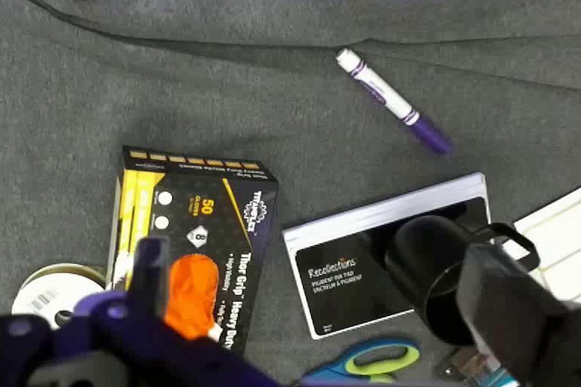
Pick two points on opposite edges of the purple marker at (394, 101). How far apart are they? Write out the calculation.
Actual span: about 13.7 cm
Edge pixels: (340, 51), (448, 151)
Span in pixels = sqrt((448 - 340)^2 + (151 - 51)^2) = 147 px
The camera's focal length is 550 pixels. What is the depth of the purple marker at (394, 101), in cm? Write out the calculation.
Depth = focal length * actual span / span in pixels = 550 * 13.7 / 147 = 51.3 cm
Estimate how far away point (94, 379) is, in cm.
11.4
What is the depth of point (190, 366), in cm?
9.0
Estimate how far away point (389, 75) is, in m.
0.493
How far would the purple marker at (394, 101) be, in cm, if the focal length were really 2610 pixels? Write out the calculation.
Depth = focal length * actual span / span in pixels = 2610 * 13.7 / 147 = 243.2 cm
